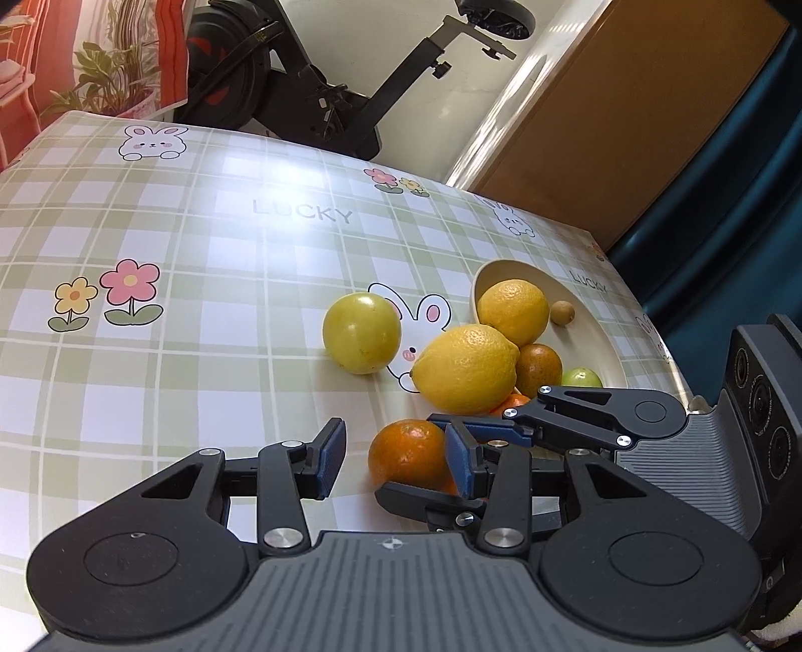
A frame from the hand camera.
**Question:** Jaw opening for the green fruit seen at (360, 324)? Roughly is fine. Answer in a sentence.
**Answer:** The span of the green fruit seen at (360, 324) from edge to edge is 4 cm.

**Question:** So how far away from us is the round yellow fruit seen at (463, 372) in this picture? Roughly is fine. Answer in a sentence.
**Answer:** Looking through the camera, the round yellow fruit seen at (463, 372) is about 21 cm away.

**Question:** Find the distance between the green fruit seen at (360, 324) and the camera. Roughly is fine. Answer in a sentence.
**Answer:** The green fruit seen at (360, 324) lies at roughly 20 cm from the camera.

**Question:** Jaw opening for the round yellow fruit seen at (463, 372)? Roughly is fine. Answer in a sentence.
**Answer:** The round yellow fruit seen at (463, 372) has a width of 6 cm.

